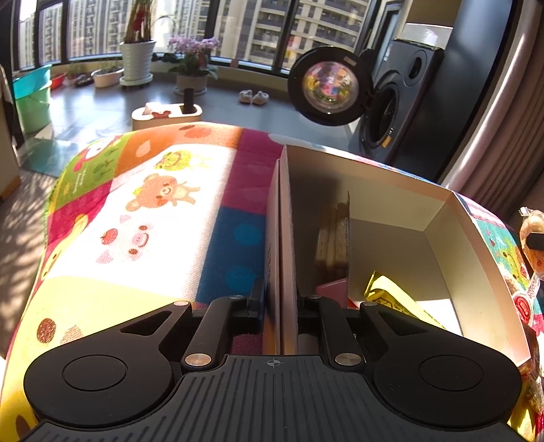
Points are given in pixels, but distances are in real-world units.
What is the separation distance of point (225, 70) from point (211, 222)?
2266mm

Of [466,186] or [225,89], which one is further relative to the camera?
[225,89]

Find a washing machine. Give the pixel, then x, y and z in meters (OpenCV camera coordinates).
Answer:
(398,112), at (0.558, -0.494, 0.944)

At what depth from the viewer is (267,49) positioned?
1905 millimetres

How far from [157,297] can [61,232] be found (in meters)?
0.336

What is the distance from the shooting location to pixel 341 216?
199 mm

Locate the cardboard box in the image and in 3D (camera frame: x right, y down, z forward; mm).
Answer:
(476,272), at (195, 46, 181)

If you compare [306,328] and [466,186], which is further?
[466,186]

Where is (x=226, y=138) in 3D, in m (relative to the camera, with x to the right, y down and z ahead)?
(-0.058, -0.110, 0.308)

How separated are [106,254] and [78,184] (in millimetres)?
298

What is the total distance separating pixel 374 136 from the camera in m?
1.216

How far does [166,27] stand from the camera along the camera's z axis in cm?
163.1

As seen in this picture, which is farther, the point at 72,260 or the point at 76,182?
the point at 76,182

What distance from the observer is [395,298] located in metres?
0.174

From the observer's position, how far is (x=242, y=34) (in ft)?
5.941

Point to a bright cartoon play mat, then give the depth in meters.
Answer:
[143,221], 0.197 meters

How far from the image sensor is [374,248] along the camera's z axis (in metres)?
0.233

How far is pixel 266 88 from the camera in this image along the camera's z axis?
2043 millimetres

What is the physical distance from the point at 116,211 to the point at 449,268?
0.339m

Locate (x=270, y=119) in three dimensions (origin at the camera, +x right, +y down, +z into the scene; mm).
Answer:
(-13, -754, 1714)
